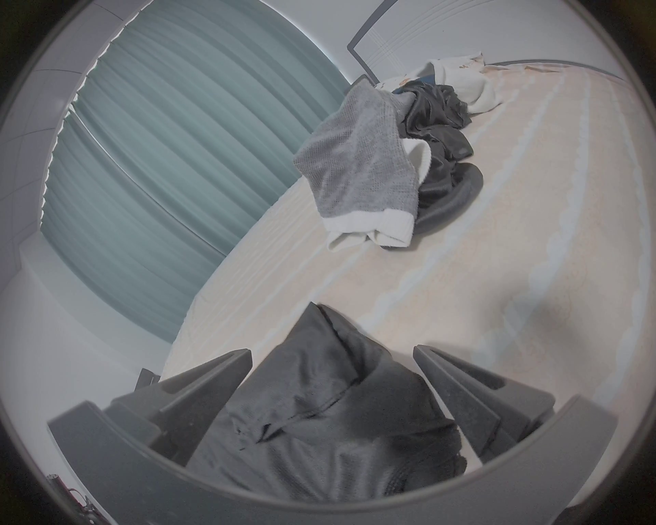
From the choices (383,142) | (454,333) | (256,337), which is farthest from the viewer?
(256,337)

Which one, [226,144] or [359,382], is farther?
[226,144]

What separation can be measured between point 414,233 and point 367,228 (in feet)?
0.144

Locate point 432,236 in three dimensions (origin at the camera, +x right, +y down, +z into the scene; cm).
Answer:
(9.4, -2.4, 14.4)

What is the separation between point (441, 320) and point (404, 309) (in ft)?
0.096

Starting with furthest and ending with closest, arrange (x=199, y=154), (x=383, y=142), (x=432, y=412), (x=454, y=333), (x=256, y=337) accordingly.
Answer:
(x=199, y=154) > (x=256, y=337) > (x=383, y=142) > (x=454, y=333) > (x=432, y=412)

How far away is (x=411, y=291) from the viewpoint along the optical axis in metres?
0.128

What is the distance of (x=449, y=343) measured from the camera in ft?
0.289

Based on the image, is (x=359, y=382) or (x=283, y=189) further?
(x=283, y=189)

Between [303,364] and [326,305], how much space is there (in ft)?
0.215

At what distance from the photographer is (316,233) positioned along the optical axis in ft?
1.007

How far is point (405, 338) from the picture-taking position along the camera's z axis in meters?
0.110

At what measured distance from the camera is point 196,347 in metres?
0.422

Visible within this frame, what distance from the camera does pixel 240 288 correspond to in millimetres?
431

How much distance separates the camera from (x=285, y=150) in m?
1.158

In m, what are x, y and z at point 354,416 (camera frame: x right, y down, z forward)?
(0.014, 0.079, 0.074)

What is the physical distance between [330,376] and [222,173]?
147.4 centimetres

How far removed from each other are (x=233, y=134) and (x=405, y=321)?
1491mm

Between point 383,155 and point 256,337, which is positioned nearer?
point 383,155

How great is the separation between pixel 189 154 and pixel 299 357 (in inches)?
61.30

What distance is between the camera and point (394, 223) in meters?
0.139

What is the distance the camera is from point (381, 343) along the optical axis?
118mm

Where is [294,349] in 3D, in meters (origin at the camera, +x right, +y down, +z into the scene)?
(-0.030, 0.078, 0.148)
